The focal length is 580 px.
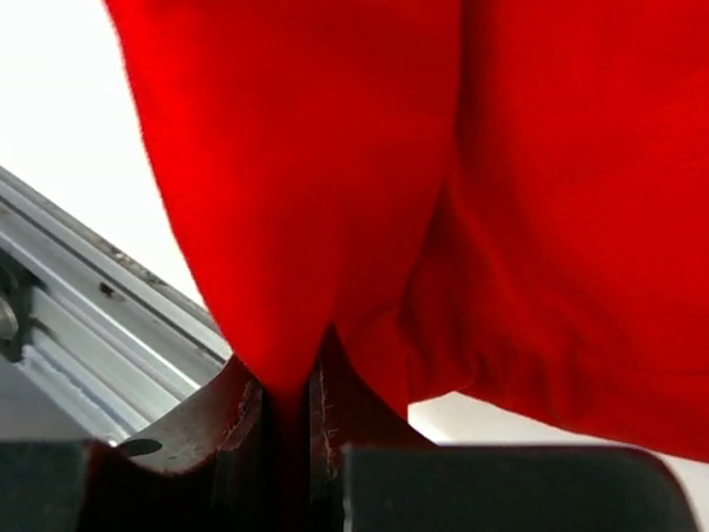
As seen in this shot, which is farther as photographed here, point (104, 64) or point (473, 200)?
point (104, 64)

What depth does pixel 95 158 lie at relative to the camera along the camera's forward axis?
0.250 meters

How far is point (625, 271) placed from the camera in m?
0.142

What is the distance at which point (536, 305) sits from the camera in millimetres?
159

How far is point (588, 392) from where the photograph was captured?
0.523ft

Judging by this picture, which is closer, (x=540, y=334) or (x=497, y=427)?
(x=540, y=334)

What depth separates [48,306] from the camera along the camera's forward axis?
0.994ft

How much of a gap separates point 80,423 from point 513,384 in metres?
0.258

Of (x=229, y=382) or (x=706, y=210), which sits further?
(x=706, y=210)

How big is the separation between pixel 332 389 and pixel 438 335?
0.082 meters

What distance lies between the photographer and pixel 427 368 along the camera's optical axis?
6.90 inches

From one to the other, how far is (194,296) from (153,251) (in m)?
0.028

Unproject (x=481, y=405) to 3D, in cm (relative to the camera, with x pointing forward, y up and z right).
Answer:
(18.9, -4.5, 4.1)

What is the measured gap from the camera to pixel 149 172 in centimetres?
23.6

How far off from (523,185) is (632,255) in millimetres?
30

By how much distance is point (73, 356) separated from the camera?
0.998 feet

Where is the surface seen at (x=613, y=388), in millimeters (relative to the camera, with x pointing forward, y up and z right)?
(155, -32, 68)
